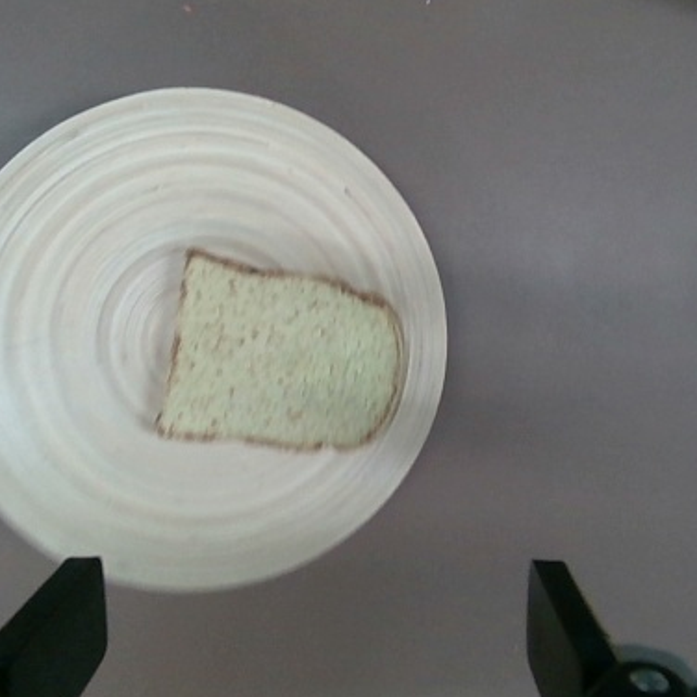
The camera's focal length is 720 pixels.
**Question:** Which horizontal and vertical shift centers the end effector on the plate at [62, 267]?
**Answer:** Left: 0.171 m and up: 0.076 m.

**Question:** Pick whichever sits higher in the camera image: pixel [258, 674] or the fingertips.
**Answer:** The fingertips.

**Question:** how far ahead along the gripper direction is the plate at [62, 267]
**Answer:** 0.275 m.

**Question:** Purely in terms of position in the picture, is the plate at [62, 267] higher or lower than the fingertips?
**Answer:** Higher.

